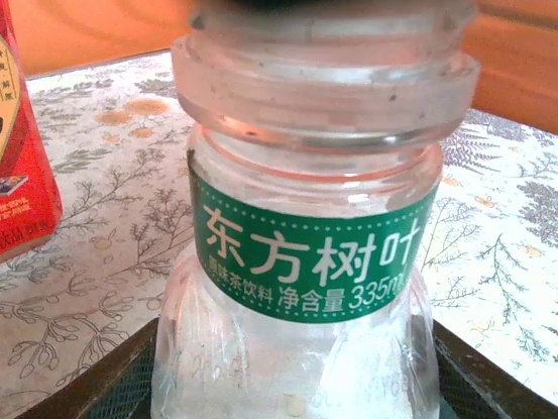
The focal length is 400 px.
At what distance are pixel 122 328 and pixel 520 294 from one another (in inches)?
9.25

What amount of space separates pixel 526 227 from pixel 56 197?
0.337 m

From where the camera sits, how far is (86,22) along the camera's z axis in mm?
478

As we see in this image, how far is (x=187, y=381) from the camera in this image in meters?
0.072

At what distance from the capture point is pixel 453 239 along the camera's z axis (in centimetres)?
28.5

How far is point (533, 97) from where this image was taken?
54.7 cm

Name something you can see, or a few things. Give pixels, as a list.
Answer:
- clear bottle (303, 241)

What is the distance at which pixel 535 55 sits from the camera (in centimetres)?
52.5

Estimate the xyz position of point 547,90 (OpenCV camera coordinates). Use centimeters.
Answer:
(37.5, -16.6, 53.6)

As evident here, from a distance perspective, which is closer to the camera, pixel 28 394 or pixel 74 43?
pixel 28 394

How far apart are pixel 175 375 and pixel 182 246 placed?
0.547 ft

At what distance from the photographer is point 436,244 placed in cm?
27.7

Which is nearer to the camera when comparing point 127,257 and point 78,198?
point 127,257

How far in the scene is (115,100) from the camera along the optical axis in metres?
0.389

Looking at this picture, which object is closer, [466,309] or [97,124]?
[466,309]

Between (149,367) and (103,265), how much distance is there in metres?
0.160

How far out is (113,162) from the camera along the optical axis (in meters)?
0.298

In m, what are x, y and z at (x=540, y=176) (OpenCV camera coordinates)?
(0.272, -0.035, 0.403)
